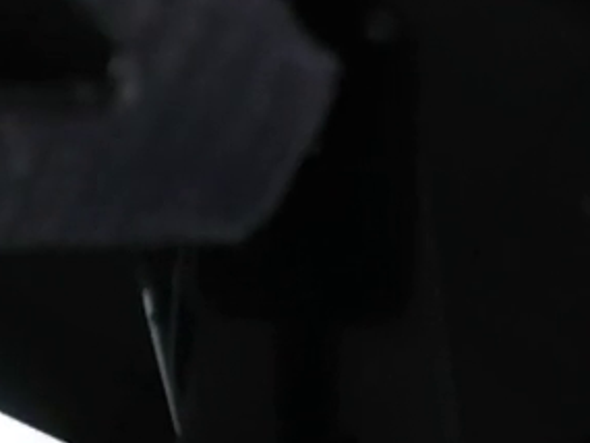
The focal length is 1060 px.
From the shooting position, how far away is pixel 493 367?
0.285ft

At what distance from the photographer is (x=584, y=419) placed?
0.088 meters

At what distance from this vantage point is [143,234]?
0.075 metres

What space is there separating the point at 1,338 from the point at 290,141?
0.031 meters

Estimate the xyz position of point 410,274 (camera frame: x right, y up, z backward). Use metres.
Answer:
(0.009, -0.004, -0.086)

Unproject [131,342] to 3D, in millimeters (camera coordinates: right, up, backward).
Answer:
(-13, -10, -86)

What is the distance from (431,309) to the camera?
0.282 ft

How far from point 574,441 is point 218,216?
3.7cm

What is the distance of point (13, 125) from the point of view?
68 mm

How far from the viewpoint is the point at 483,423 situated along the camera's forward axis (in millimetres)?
87

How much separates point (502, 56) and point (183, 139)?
0.027 m

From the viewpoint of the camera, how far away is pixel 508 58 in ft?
0.273

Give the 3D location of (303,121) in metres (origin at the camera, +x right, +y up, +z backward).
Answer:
(0.001, 0.007, -0.076)

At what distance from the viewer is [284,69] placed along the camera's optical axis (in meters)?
0.074

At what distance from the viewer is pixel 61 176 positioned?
0.071m
